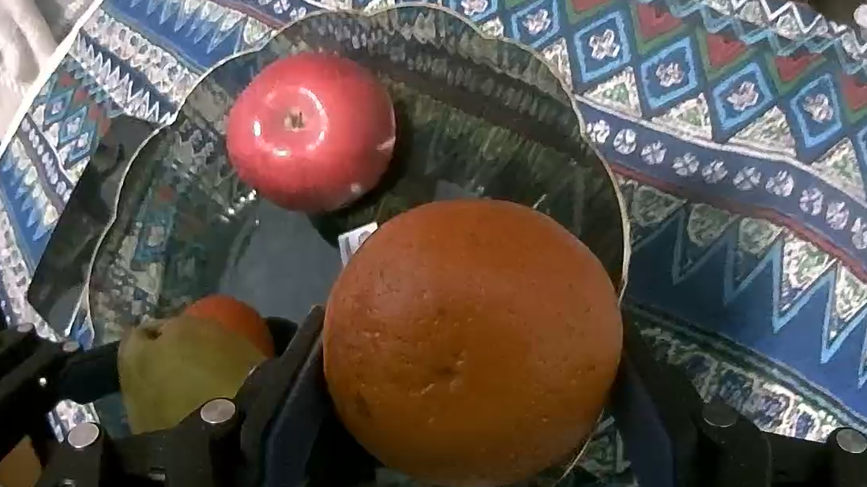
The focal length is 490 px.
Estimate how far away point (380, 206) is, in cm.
22.0
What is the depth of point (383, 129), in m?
0.200
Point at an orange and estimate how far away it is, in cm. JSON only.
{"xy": [472, 338], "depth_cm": 8.1}
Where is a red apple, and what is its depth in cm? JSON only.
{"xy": [310, 135], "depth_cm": 18.2}
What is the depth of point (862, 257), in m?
0.141
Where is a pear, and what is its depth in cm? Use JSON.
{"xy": [182, 362], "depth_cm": 12.0}
